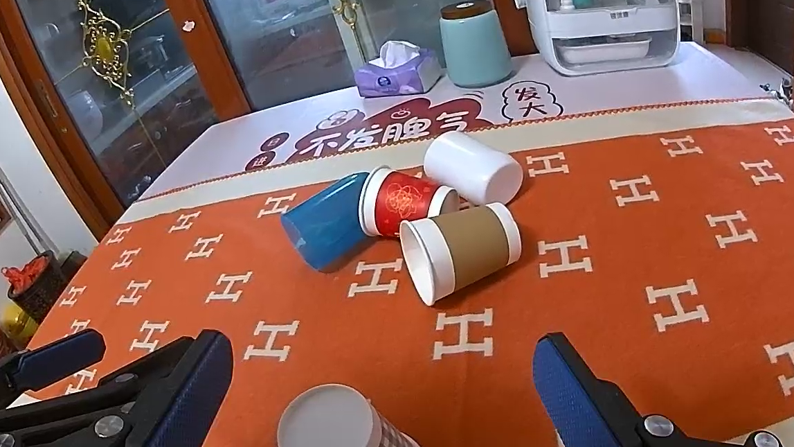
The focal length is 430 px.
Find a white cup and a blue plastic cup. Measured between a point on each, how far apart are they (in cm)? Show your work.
White cup: pixel (485, 174), depth ≈ 39.7 cm
Blue plastic cup: pixel (323, 228), depth ≈ 40.8 cm
Gap in the image plane ≈ 16.2 cm
Depth gap = 40.8 - 39.7 = 1.1 cm
Straight-line distance = sqrt(gap in the image plane^2 + depth gap^2) = sqrt(16.2^2 + 1.1^2) = 16.2 cm
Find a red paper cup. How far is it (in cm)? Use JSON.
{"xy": [392, 197], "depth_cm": 39.6}
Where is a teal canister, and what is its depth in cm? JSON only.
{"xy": [477, 56], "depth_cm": 65.5}
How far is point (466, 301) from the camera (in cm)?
34.7
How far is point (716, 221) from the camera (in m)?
0.312
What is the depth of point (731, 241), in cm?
28.8
